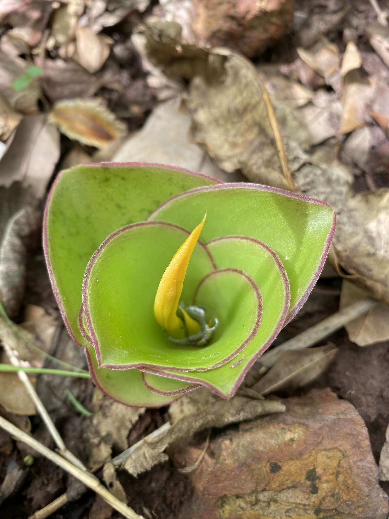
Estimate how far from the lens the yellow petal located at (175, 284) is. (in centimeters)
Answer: Approx. 17.9 centimeters
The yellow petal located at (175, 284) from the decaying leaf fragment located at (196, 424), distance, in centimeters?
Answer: Approx. 6.2 centimeters
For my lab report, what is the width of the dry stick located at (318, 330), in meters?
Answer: Approx. 0.006 meters
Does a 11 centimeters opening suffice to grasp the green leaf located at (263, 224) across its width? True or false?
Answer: True
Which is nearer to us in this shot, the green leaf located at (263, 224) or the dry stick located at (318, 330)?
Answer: The green leaf
